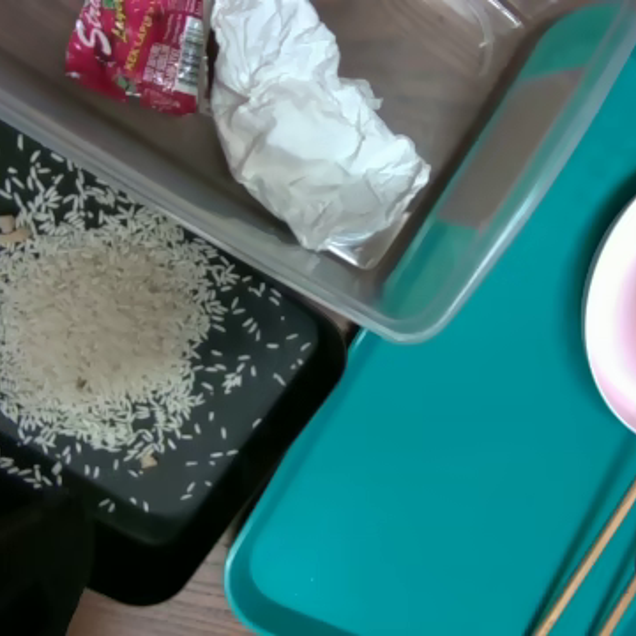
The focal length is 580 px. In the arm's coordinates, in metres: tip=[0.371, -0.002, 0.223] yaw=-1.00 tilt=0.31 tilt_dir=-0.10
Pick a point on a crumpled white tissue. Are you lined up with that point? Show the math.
Crumpled white tissue: at (304, 124)
Spot straight below the gripper: (286, 293)
Error right in the image ≈ 0.007 m
Error up in the image ≈ 0.082 m
Image right, in the arm's axes = (cos(yaw), sin(yaw)) = (cos(-1.00), sin(-1.00)) = (0.540, -0.841)
Image up, in the arm's axes = (-sin(yaw), cos(yaw)) = (0.841, 0.540)
Move = error right · image right + error up · image up = 0.007 · (0.540, -0.841) + 0.082 · (0.841, 0.540) = (0.073, 0.038) m
Goal = tip + move = (0.371, -0.002) + (0.073, 0.038) = (0.444, 0.036) m
Length of the move = √(0.073² + 0.038²) = 0.082 m
Lined up (within 0.02 m)? 0.082 ≥ 0.02, so no
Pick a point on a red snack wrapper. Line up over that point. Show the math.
Red snack wrapper: at (138, 45)
Spot straight below the gripper: (286, 293)
Error right in the image ≈ -0.065 m
Error up in the image ≈ 0.119 m
Image right, in the arm's axes = (cos(yaw), sin(yaw)) = (cos(-1.00), sin(-1.00)) = (0.540, -0.841)
Image up, in the arm's axes = (-sin(yaw), cos(yaw)) = (0.841, 0.540)
Move = error right · image right + error up · image up = -0.065 · (0.540, -0.841) + 0.119 · (0.841, 0.540) = (0.065, 0.119) m
Goal = tip + move = (0.371, -0.002) + (0.065, 0.119) = (0.436, 0.117) m
Length of the move = √(0.065² + 0.119²) = 0.136 m
Already lined up (within 0.02 m)? 0.136 ≥ 0.02, so no
